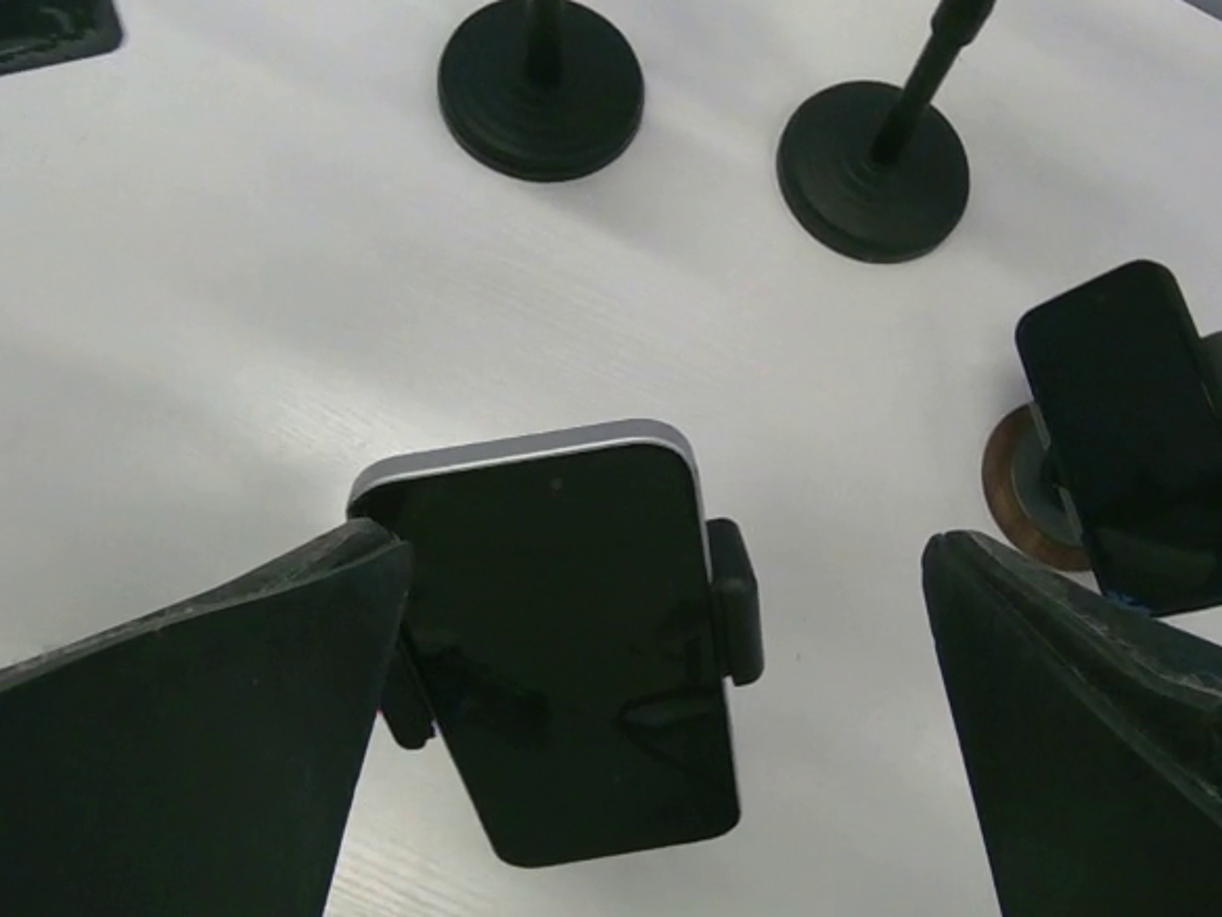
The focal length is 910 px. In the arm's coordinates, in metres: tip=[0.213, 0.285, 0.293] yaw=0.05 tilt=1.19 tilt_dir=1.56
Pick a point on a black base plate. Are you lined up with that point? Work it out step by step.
Black base plate: pixel (545, 132)
Going straight down, the gripper lands at: (632, 578)
Gap right in the picture: about -0.029 m
Gap up in the picture: about 0.265 m
Picture right, in the arm's axes = (cos(yaw), sin(yaw)) = (cos(0.05), sin(0.05)) = (0.999, 0.050)
Picture up, in the arm's axes = (-sin(yaw), cos(yaw)) = (-0.050, 0.999)
Move = gap right * picture right + gap up * picture up = -0.029 * (0.999, 0.050) + 0.265 * (-0.050, 0.999) = (-0.042, 0.263) m
New position = tip + move = (0.213, 0.285) + (-0.042, 0.263) = (0.171, 0.548) m
Distance to move = sqrt((-0.042)^2 + 0.263^2) = 0.266 m
Lined up (within 0.02 m)? 0.266 >= 0.02, so no
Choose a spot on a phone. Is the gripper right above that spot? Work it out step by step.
Phone: pixel (557, 624)
Going straight down, the gripper lands at: (632, 578)
Gap right in the picture: about -0.015 m
Gap up in the picture: about -0.009 m
Picture right, in the arm's axes = (cos(yaw), sin(yaw)) = (cos(0.05), sin(0.05)) = (0.999, 0.050)
Picture up, in the arm's axes = (-sin(yaw), cos(yaw)) = (-0.050, 0.999)
Move = gap right * picture right + gap up * picture up = -0.015 * (0.999, 0.050) + (-0.009) * (-0.050, 0.999) = (-0.015, -0.010) m
New position = tip + move = (0.213, 0.285) + (-0.015, -0.010) = (0.198, 0.275) m
Distance to move = sqrt((-0.015)^2 + (-0.010)^2) = 0.018 m
Lined up (within 0.02 m)? 0.018 < 0.02, so yes
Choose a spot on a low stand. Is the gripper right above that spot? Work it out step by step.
Low stand: pixel (1026, 503)
Going straight down, the gripper lands at: (632, 578)
Gap right in the picture: about 0.227 m
Gap up in the picture: about 0.076 m
Picture right, in the arm's axes = (cos(yaw), sin(yaw)) = (cos(0.05), sin(0.05)) = (0.999, 0.050)
Picture up, in the arm's axes = (-sin(yaw), cos(yaw)) = (-0.050, 0.999)
Move = gap right * picture right + gap up * picture up = 0.227 * (0.999, 0.050) + 0.076 * (-0.050, 0.999) = (0.223, 0.087) m
New position = tip + move = (0.213, 0.285) + (0.223, 0.087) = (0.436, 0.372) m
Distance to move = sqrt(0.223^2 + 0.087^2) = 0.239 m
Lined up (within 0.02 m)? 0.239 >= 0.02, so no
